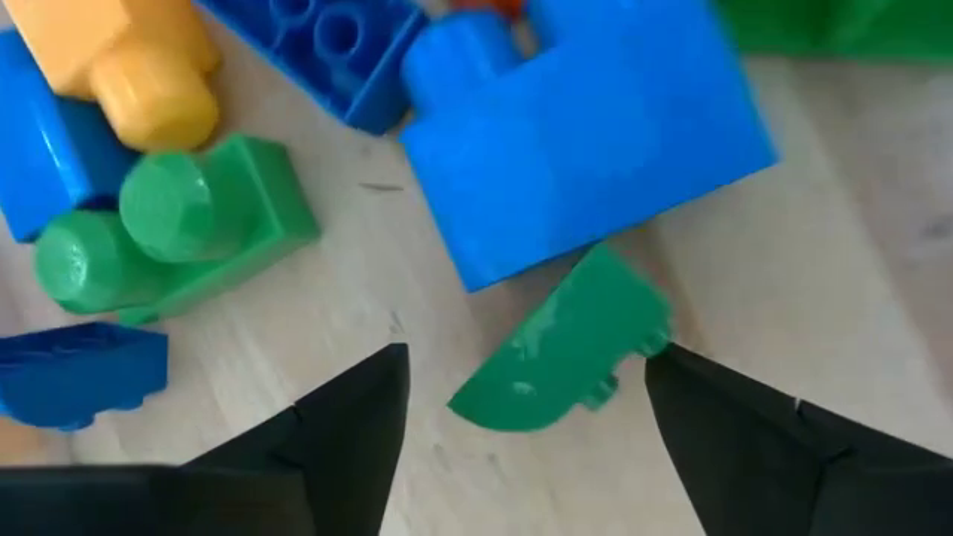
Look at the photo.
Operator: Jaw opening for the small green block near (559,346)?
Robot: 2.6 centimetres
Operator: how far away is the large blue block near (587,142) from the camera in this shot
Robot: 9.9 centimetres
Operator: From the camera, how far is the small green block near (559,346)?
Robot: 10.6 centimetres
